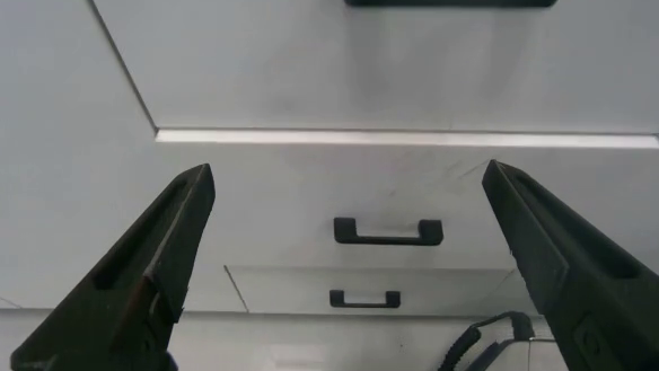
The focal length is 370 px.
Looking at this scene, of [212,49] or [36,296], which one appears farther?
[36,296]

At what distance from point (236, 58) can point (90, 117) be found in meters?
0.13

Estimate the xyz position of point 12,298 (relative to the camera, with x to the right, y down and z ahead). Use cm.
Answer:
(-51.2, 18.3, 57.5)

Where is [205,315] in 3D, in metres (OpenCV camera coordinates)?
(-0.245, 0.257, 0.718)

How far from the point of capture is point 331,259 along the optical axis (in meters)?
0.43

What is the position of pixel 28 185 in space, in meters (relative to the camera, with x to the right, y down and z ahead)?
(-0.278, 0.000, 0.331)

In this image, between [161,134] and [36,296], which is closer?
[161,134]

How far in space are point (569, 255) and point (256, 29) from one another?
191 mm

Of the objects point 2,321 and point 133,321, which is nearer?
point 133,321

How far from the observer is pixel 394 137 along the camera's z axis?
277 mm

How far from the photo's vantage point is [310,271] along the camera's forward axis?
47.4cm

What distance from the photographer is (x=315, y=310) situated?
1.984 feet

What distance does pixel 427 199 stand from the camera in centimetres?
33.3

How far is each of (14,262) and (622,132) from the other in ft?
2.21

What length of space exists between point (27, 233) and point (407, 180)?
0.42 meters

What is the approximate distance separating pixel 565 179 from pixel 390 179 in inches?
5.95

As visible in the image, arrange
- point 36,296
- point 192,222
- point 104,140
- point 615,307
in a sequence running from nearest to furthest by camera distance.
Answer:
1. point 615,307
2. point 192,222
3. point 104,140
4. point 36,296

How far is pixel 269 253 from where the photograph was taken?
422 mm

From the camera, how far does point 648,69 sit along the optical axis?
235 millimetres

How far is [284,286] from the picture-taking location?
1.703 ft

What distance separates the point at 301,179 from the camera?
31.0 centimetres

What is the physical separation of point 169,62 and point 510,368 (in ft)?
2.46

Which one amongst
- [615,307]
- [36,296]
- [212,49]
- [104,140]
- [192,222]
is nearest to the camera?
[615,307]
